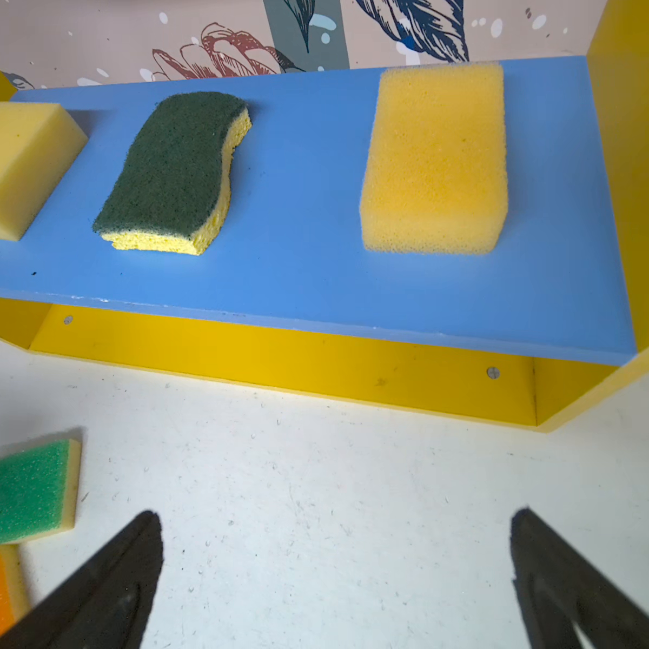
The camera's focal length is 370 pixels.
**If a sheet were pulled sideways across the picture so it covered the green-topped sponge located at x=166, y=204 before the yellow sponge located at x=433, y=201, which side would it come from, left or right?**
Left

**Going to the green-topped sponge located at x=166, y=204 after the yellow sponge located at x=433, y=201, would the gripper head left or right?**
Left

